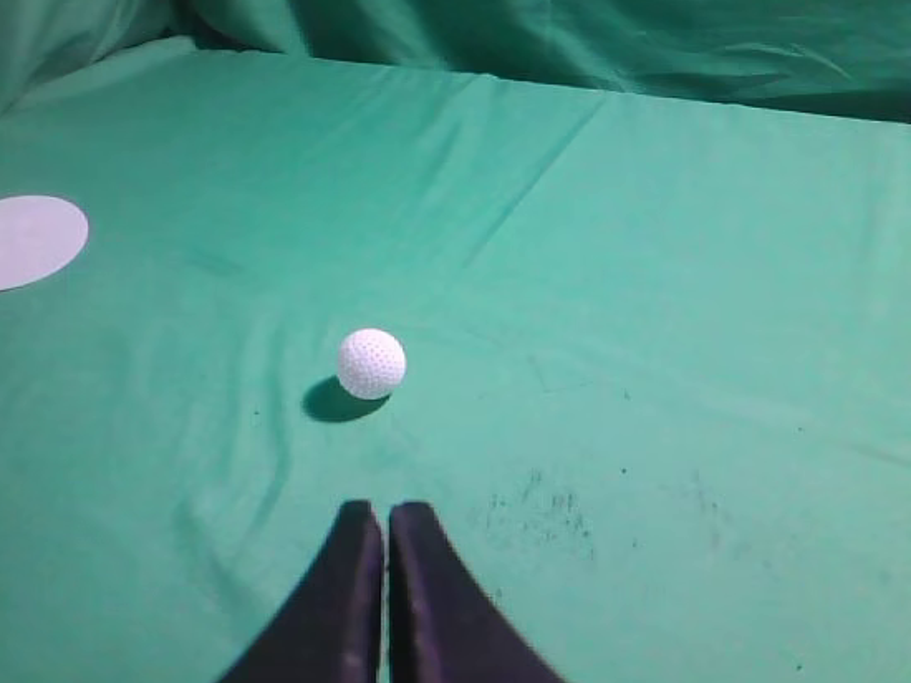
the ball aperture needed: 0.039m
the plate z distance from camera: 0.658m
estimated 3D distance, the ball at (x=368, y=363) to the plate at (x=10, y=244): 0.373m
